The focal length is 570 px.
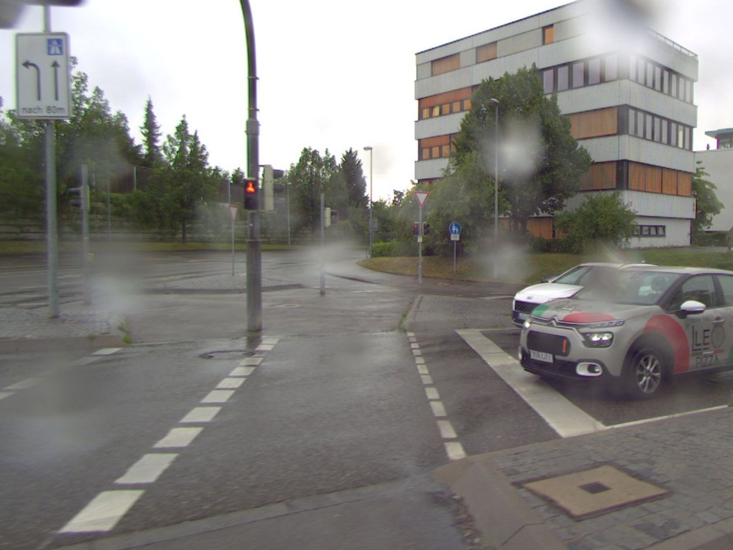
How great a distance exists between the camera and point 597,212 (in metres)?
27.9

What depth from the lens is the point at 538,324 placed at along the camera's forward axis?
6561mm

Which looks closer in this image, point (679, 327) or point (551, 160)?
point (679, 327)

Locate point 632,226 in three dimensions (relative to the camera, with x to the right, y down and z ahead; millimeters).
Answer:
(13954, -2432, 28485)

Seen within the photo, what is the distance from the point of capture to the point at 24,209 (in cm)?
4572

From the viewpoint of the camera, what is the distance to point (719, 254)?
25030 mm

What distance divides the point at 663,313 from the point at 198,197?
2127 inches

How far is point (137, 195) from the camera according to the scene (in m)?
56.3

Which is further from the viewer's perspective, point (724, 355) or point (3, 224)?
point (3, 224)

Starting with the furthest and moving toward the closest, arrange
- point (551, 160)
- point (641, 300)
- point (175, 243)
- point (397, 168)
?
1. point (175, 243)
2. point (551, 160)
3. point (397, 168)
4. point (641, 300)

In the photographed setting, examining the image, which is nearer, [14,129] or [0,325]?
[0,325]

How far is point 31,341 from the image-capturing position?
373 inches

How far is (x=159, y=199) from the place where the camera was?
55.1 metres

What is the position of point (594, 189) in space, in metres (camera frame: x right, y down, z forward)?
(11.97, -4.30, 28.65)

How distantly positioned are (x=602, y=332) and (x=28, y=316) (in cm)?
997

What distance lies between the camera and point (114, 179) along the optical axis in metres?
55.7

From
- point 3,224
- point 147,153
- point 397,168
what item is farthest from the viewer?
point 147,153

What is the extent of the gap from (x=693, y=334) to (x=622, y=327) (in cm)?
114

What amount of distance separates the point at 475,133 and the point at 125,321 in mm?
23225

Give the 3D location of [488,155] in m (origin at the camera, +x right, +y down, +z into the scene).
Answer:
(6.39, -5.97, 29.19)

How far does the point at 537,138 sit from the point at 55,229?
34.0m

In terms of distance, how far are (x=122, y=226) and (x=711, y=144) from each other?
5957 cm

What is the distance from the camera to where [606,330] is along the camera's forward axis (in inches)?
238
